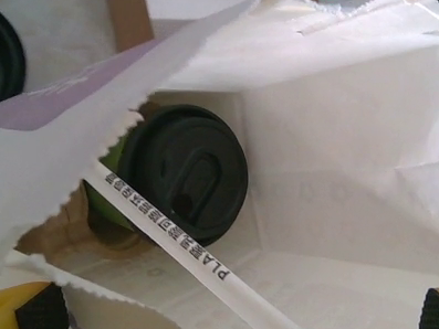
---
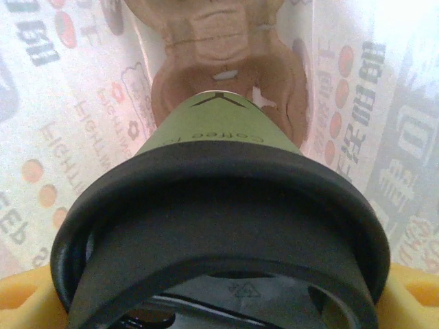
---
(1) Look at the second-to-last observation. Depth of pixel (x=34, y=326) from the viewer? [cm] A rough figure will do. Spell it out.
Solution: nine centimetres
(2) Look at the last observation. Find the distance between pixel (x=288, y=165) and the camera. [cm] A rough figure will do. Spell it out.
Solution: five centimetres
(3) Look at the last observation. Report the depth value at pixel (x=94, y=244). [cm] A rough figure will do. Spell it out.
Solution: six centimetres
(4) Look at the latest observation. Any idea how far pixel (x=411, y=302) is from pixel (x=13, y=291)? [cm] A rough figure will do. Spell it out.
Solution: ten centimetres
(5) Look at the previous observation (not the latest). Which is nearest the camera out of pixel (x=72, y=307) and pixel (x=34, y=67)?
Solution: pixel (x=72, y=307)
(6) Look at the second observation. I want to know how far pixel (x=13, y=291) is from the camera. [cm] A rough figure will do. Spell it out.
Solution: seven centimetres
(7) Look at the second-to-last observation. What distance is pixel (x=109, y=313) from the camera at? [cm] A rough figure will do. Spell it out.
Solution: nine centimetres
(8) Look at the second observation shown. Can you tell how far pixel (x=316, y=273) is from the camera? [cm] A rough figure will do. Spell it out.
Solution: five centimetres
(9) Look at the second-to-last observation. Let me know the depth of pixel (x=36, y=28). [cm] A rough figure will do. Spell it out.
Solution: thirty-two centimetres
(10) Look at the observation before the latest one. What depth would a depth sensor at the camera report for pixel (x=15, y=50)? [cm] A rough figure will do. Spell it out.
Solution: twenty-seven centimetres
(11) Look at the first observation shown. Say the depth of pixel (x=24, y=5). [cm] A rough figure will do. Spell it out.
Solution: thirty-two centimetres
